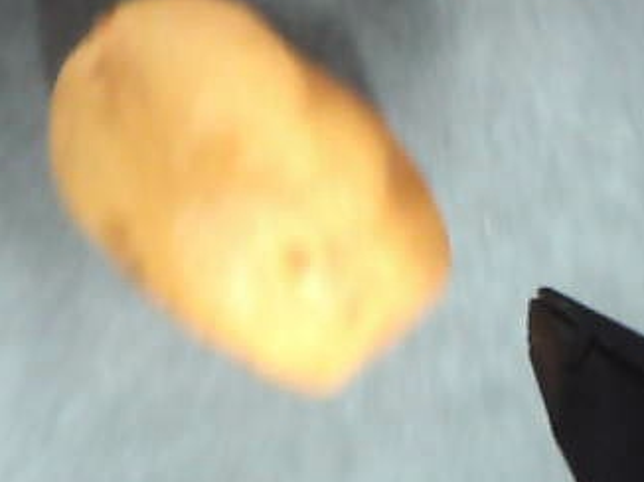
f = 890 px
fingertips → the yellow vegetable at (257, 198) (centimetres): 4.1
